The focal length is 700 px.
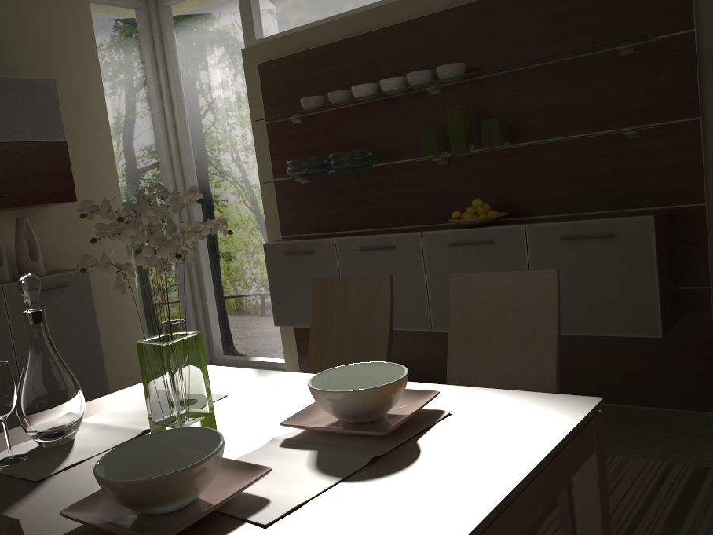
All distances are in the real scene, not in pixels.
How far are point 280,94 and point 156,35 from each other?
58.2 inches

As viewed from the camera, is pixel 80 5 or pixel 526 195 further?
pixel 80 5

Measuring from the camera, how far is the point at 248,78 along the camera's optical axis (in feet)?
16.3

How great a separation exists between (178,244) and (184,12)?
4.46 meters

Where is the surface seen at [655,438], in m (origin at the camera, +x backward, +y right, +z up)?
(-3.25, 1.39, -0.80)

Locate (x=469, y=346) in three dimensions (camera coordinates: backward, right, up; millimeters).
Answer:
(-2182, 356, -249)

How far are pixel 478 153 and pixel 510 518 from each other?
2.86 metres

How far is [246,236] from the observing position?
5.42 meters

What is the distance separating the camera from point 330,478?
1308 millimetres

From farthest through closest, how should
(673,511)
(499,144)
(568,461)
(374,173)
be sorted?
(374,173) → (499,144) → (673,511) → (568,461)

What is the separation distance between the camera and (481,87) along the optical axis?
3902 mm

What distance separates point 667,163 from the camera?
340 centimetres

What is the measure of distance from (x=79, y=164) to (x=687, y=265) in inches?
155

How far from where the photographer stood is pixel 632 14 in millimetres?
3383

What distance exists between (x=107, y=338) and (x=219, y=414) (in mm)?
3558

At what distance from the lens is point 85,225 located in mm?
4947

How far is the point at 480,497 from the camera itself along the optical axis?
1167mm

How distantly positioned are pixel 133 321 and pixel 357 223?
194 cm

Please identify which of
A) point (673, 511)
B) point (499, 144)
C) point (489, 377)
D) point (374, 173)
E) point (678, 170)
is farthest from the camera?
point (374, 173)

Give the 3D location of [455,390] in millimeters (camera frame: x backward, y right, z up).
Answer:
(-1769, 251, -312)

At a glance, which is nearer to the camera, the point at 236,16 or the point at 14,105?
the point at 14,105

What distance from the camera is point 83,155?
16.2 ft

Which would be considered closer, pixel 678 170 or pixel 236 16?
pixel 678 170
